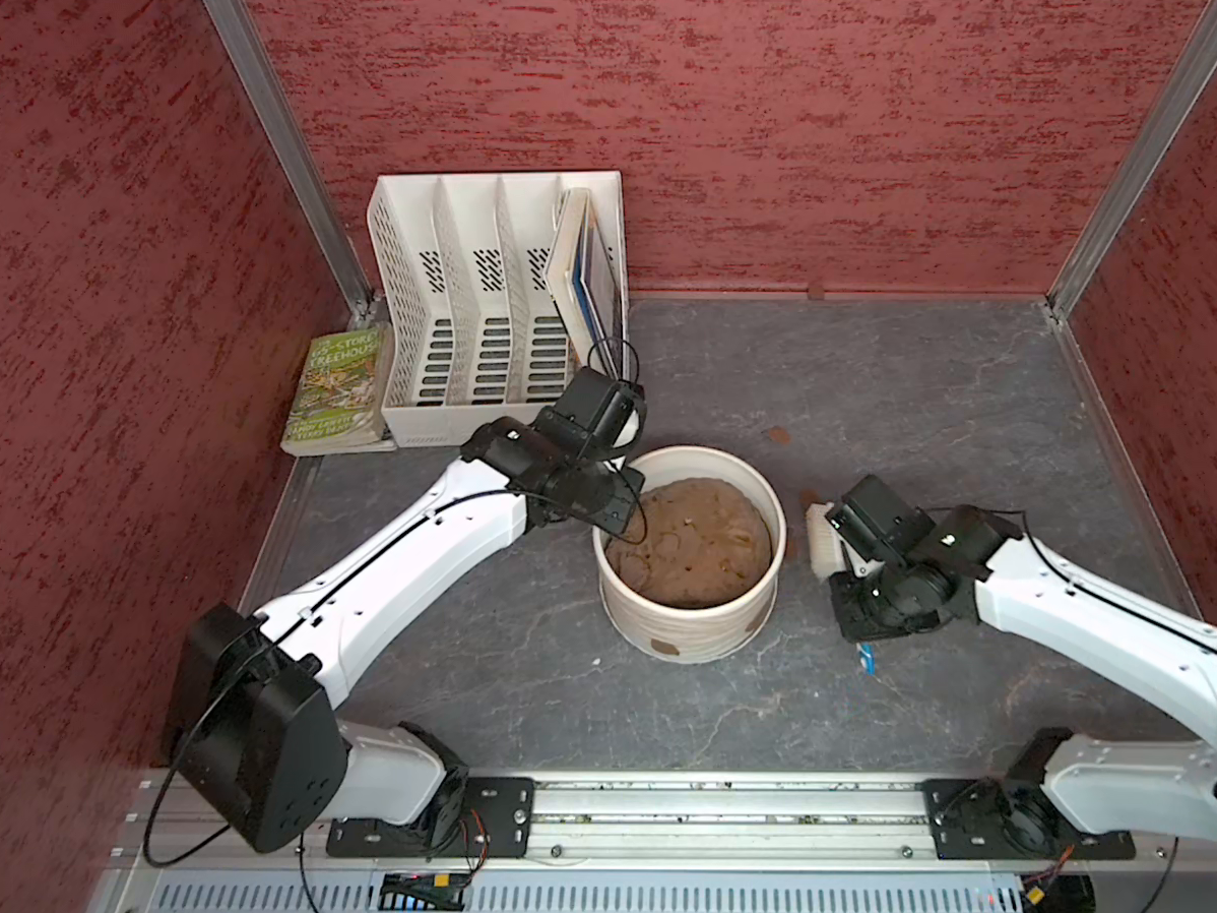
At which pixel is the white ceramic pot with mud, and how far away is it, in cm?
(690, 575), 80.8 cm
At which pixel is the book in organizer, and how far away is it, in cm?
(584, 280), 91.0 cm
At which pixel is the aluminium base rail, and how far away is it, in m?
(826, 832), 0.754 m
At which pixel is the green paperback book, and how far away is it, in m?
(339, 406), 1.044 m
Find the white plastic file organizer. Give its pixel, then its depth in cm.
(470, 331), 117.6 cm
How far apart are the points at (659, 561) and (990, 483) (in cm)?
49.9
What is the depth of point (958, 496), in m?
1.00
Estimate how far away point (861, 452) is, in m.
1.05
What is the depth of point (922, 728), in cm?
81.7
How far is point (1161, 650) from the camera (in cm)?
47.2
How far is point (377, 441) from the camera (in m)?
1.02
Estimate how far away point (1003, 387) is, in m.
1.12
